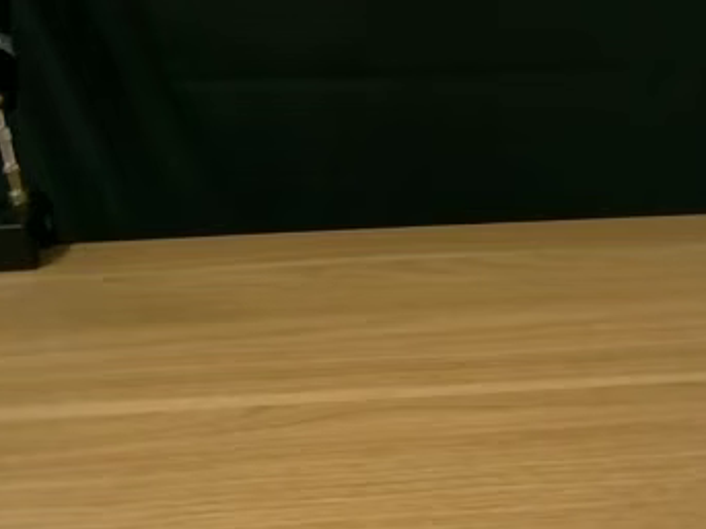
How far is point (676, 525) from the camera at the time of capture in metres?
0.32

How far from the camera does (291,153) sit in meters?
0.72

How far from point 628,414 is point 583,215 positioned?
38.4cm

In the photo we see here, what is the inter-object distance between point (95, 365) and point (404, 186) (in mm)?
363

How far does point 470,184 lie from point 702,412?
0.38m

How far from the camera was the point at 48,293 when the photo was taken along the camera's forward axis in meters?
0.54

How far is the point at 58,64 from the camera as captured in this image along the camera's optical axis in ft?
2.25

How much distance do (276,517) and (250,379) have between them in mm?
114

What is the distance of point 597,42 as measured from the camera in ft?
2.25

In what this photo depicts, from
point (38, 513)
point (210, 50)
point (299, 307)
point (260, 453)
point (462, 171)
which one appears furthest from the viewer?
point (462, 171)

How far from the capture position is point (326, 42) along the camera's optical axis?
0.68 metres

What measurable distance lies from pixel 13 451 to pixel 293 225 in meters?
0.40

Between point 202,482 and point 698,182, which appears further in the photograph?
point 698,182

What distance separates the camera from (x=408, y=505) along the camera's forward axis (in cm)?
33.7

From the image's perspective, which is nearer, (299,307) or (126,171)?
(299,307)

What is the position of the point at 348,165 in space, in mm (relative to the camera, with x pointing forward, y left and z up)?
(726, 3, 86)

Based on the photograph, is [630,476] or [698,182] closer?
[630,476]

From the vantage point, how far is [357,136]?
0.71 m

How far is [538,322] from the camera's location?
48.1cm

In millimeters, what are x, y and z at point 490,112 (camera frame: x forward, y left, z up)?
(707, -119, 129)

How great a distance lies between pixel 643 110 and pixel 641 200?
0.08 meters

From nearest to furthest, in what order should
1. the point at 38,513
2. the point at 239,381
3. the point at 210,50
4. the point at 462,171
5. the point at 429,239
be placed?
the point at 38,513 < the point at 239,381 < the point at 429,239 < the point at 210,50 < the point at 462,171

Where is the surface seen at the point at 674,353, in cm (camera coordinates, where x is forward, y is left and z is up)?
(44.2, -17.9, -5.0)
